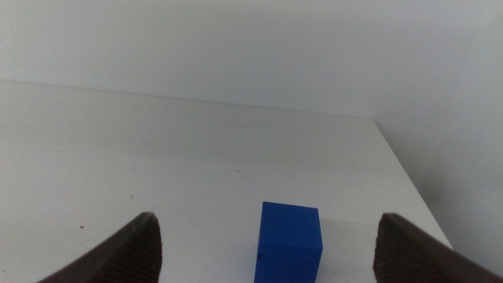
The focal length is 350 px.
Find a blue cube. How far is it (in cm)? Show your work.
Location: (291, 246)
Edges: (259, 242), (322, 249)
Span in the image = √((322 − 259)² + (249 − 242)²) = 63 px
True span ≈ 4.7 cm
Depth = focal length × true span ÷ span in the image = 350 × 4.7 ÷ 63 = 26.1 cm
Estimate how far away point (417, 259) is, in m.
0.09
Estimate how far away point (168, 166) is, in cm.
44.2
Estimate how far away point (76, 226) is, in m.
0.34
